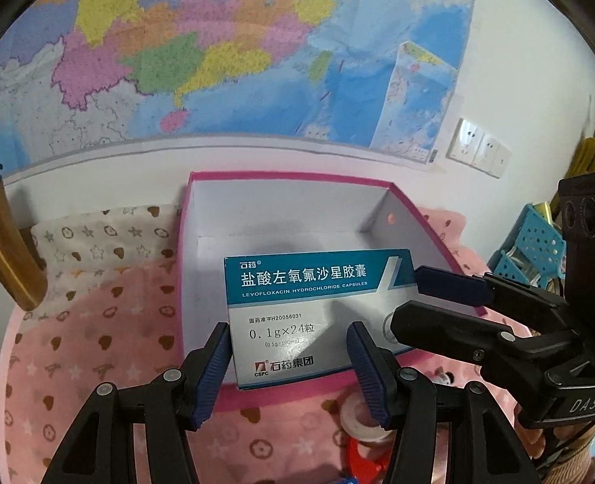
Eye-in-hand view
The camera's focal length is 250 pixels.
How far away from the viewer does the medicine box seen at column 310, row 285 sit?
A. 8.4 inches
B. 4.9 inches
B. 4.9 inches
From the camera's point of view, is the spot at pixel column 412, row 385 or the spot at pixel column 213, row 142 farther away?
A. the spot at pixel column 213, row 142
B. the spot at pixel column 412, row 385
A. the spot at pixel column 213, row 142
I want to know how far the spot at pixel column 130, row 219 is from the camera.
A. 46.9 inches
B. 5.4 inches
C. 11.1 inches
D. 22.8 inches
C. 11.1 inches
